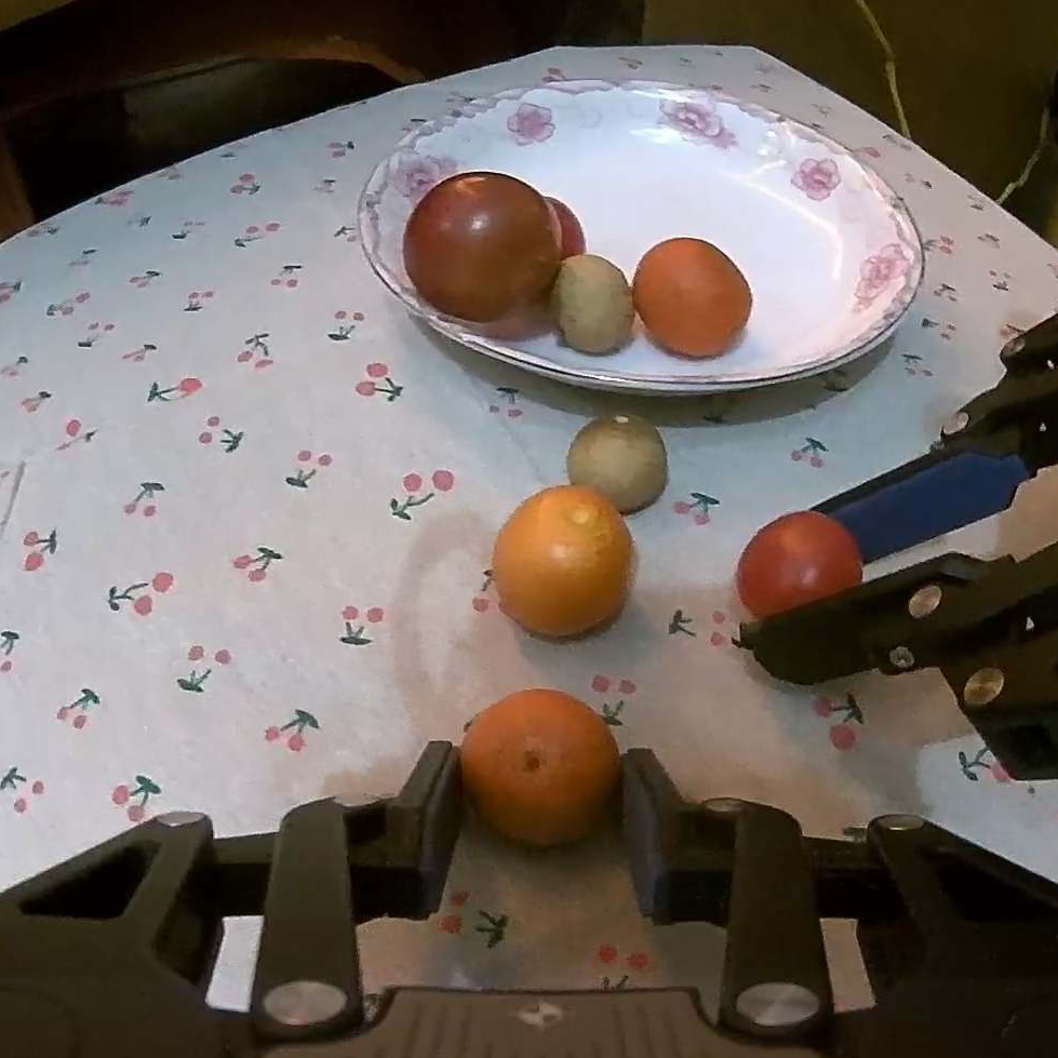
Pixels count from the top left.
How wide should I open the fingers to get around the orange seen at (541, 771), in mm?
around 31 millimeters
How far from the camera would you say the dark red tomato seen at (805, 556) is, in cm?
around 17.0 centimeters
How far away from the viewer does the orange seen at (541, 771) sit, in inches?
around 5.8 inches
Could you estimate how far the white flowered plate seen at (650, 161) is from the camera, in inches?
around 11.4 inches
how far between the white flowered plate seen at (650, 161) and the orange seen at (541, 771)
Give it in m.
around 0.252 meters
